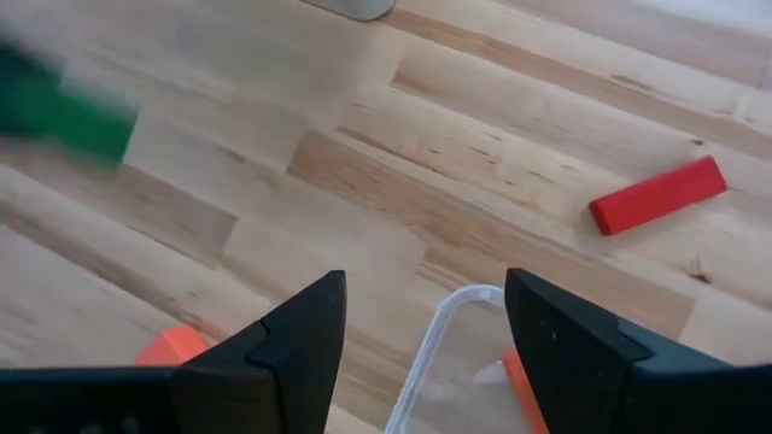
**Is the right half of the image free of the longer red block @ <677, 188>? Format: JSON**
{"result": "no"}

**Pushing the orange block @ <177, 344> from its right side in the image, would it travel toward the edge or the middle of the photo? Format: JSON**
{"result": "the edge"}

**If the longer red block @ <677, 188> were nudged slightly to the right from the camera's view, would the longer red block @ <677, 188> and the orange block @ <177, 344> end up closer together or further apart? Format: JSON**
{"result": "further apart"}

